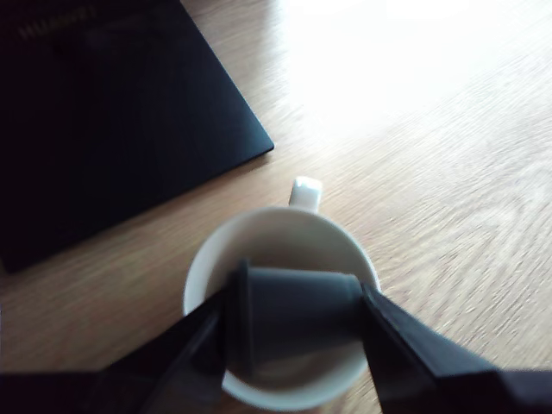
Operator: Say the depth of the dark grey capsule near x=294, y=315.
Robot: approximately 11.2 cm
Operator: Say the depth of the point at x=70, y=82.
Robot: approximately 27.6 cm
Operator: Say the depth of the point at x=424, y=226.
Robot: approximately 26.3 cm
Operator: Say the depth of the point at x=47, y=47.
Robot: approximately 28.5 cm
Operator: Say the depth of the point at x=305, y=31.
Robot: approximately 32.6 cm
